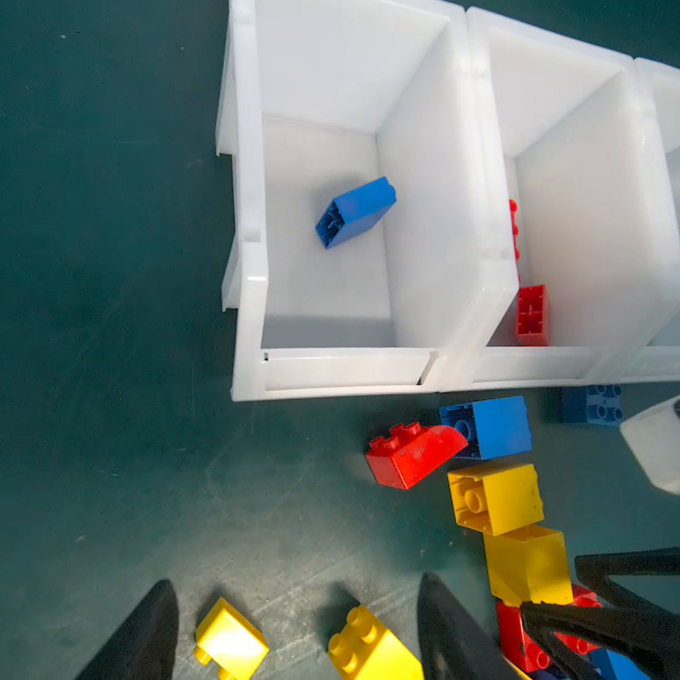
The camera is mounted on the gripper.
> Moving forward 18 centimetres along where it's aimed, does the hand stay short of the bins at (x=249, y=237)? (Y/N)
N
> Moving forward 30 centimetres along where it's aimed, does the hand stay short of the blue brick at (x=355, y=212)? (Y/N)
N
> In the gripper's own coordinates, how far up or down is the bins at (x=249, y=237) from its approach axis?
up 2.4 inches
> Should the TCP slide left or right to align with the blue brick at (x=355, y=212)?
right
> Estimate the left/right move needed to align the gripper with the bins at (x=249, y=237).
left 0.7 inches
